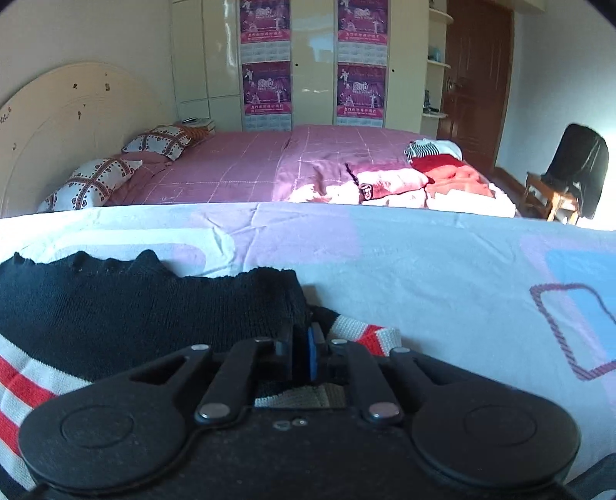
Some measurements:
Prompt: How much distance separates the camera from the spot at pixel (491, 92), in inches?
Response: 85.2 inches.

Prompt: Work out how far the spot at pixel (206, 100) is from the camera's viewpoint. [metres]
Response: 2.046 metres.

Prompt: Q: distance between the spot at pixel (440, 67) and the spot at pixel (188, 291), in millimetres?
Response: 2991 millimetres.

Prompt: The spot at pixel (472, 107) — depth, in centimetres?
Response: 232.7 centimetres.

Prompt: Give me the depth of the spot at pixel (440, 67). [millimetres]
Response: 2027 millimetres.

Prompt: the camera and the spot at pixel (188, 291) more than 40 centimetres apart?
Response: No.

